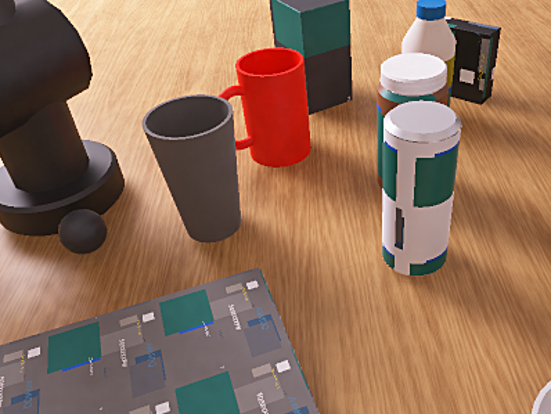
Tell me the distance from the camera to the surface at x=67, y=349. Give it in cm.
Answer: ~37.9 cm
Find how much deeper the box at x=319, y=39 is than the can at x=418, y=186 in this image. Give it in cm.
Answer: ~23.5 cm
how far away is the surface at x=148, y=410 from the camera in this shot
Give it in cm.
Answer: ~33.4 cm
